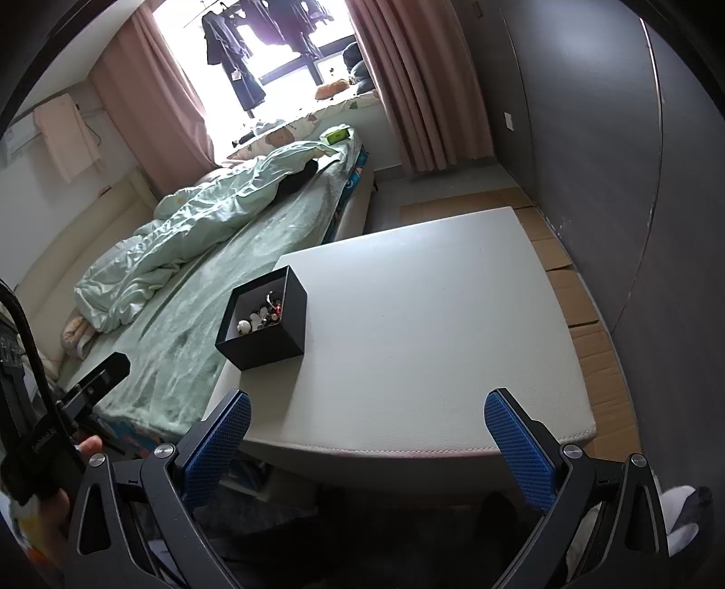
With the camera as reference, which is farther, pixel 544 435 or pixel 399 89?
pixel 399 89

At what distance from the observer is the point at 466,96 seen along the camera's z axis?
113.8 cm

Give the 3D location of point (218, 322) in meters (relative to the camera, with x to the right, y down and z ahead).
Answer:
(-0.262, 0.017, 0.451)

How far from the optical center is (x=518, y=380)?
0.210 metres

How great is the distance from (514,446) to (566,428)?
14.2 centimetres

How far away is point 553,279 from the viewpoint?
0.758 metres

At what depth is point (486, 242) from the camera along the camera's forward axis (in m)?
0.342

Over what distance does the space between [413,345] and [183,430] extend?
331 millimetres

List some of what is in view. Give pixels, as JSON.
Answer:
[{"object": "box", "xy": [264, 319]}]

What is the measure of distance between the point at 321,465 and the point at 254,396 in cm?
11.3

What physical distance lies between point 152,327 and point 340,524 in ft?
2.179

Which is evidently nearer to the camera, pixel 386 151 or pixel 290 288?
pixel 290 288

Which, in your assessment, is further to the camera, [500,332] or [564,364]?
[500,332]

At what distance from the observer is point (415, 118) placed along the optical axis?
126.4 cm

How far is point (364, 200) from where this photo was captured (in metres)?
1.277

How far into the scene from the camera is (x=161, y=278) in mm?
782

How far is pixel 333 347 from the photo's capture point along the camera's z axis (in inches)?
12.57

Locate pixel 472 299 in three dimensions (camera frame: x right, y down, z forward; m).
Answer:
(0.117, -0.015, 0.291)
